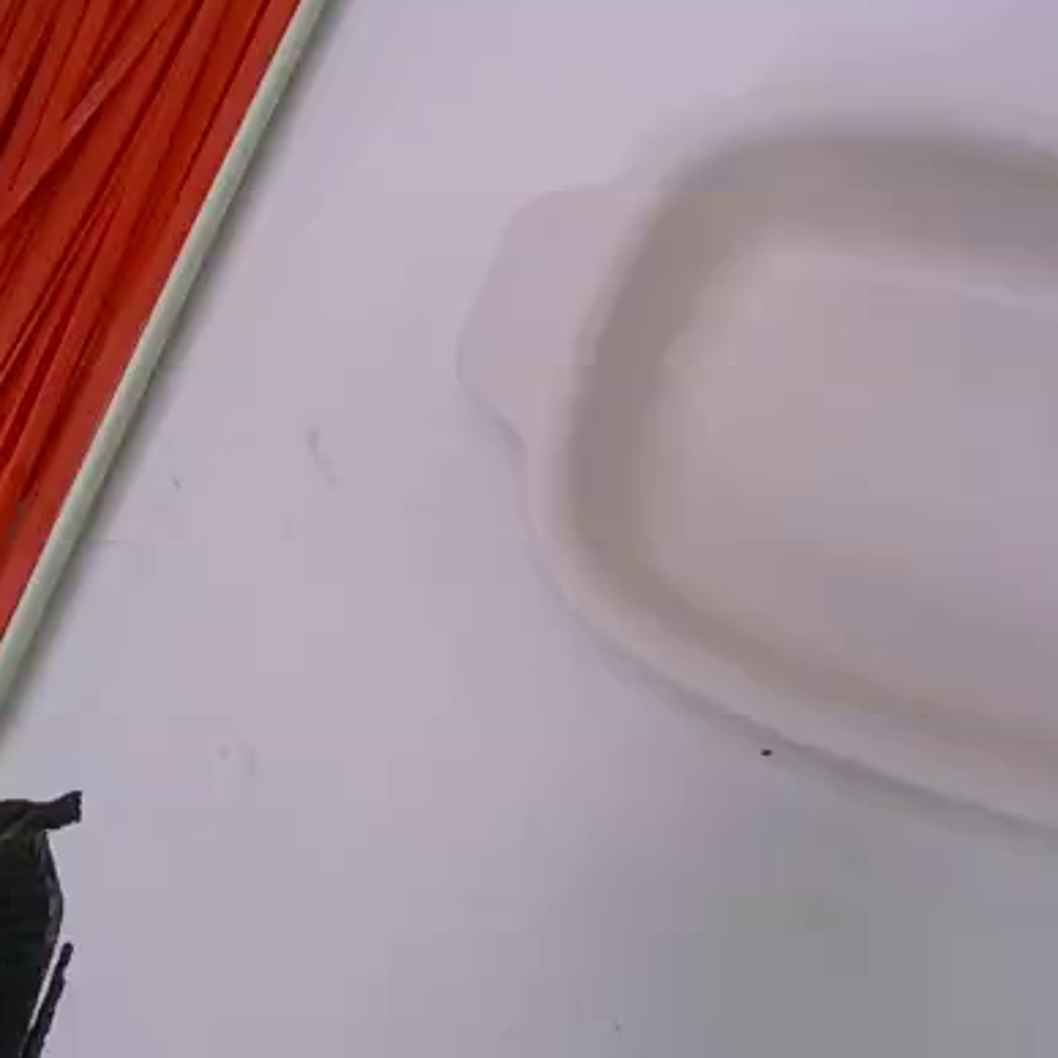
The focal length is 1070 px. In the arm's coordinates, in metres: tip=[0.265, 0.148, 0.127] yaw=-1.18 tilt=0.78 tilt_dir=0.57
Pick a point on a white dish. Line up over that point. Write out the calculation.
White dish: pixel (974, 484)
Spot straight below the gripper: (695, 824)
Offset right in the picture ≈ 0.070 m
Offset up in the picture ≈ 0.077 m
Picture right, in the arm's axes = (cos(yaw), sin(yaw)) = (cos(-1.18), sin(-1.18)) = (0.381, -0.925)
Picture up, in the arm's axes = (-sin(yaw), cos(yaw)) = (0.925, 0.381)
Move = offset right × picture right + offset up × picture up = 0.070 × (0.381, -0.925) + 0.077 × (0.925, 0.381) = (0.098, -0.035) m
Target = tip + move = (0.265, 0.148) + (0.098, -0.035) = (0.363, 0.113) m
Distance to move = √(0.098² + (-0.035)²) = 0.104 m
Lined up before moving (within 0.02 m)? 0.104 ≥ 0.02, so no
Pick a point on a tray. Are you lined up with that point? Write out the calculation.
Tray: pixel (80, 494)
Spot straight below the gripper: (695, 824)
Offset right in the picture ≈ -0.162 m
Offset up in the picture ≈ 0.085 m
Picture right, in the arm's axes = (cos(yaw), sin(yaw)) = (cos(-1.18), sin(-1.18)) = (0.381, -0.925)
Picture up, in the arm's axes = (-sin(yaw), cos(yaw)) = (0.925, 0.381)
Move = offset right × picture right + offset up × picture up = -0.162 × (0.381, -0.925) + 0.085 × (0.925, 0.381) = (0.017, 0.182) m
Target = tip + move = (0.265, 0.148) + (0.017, 0.182) = (0.282, 0.330) m
Distance to move = √(0.017² + 0.182²) = 0.183 m
Lined up (within 0.02 m)? 0.183 ≥ 0.02, so no
